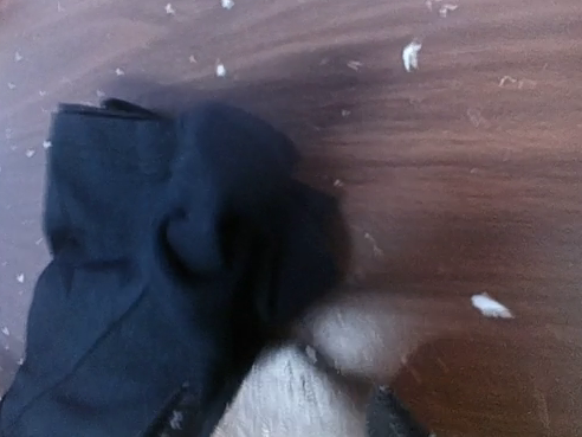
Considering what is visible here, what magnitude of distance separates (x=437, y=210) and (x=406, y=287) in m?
0.022

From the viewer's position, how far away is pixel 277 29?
11.6 cm

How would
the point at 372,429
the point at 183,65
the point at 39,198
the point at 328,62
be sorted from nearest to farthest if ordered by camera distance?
the point at 372,429
the point at 328,62
the point at 183,65
the point at 39,198

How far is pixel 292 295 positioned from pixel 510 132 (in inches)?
2.95

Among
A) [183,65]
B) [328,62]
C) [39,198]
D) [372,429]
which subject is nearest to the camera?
[372,429]

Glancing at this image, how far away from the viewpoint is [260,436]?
0.124 metres

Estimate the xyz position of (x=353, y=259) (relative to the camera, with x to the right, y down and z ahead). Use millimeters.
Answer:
(17, 11, 109)

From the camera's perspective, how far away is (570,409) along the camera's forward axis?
8.3cm

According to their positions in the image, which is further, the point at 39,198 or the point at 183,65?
the point at 39,198

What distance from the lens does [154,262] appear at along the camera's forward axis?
4.63 inches

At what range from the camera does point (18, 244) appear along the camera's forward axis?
0.190 metres

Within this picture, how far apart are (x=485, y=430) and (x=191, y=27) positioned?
161mm

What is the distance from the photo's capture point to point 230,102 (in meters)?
0.124

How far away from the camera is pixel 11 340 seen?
0.203 meters

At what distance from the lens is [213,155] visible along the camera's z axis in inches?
4.42

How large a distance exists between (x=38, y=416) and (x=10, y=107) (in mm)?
174

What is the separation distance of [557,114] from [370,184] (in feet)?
0.175

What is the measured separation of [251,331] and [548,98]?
4.22 inches

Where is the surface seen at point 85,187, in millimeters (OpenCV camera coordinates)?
(-73, -10, 131)

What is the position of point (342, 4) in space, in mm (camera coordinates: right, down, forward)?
(16, -63, 106)

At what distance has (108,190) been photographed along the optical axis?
12.9cm

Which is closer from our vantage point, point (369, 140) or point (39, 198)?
point (369, 140)

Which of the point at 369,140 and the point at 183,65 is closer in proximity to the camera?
the point at 369,140
